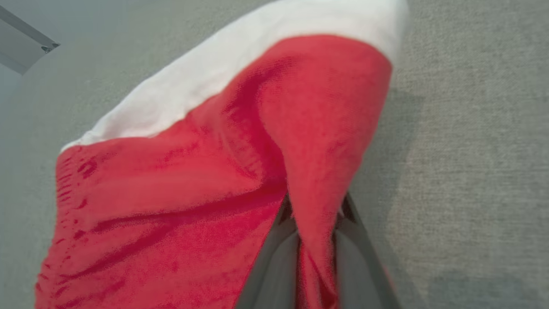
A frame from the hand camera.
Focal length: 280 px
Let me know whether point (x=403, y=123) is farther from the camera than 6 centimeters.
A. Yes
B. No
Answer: A
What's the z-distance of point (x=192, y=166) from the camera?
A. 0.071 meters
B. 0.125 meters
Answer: B
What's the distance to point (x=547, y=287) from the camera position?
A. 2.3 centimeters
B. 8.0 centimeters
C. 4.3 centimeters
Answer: B
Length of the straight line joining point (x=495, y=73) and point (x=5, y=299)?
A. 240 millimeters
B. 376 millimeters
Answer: B
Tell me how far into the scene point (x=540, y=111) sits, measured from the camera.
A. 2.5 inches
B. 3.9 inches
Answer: B
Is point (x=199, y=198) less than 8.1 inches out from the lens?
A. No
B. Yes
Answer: B
